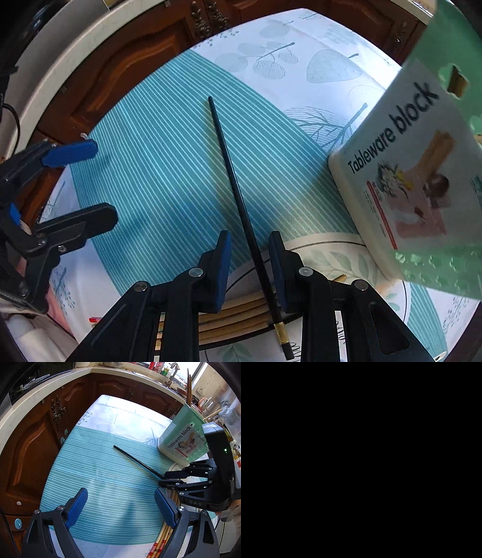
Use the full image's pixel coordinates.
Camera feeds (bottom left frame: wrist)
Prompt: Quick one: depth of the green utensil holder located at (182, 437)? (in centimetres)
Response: About 16.2 cm

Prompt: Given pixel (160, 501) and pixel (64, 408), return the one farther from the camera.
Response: Pixel (64, 408)

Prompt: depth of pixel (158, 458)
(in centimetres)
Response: About 21.4 cm

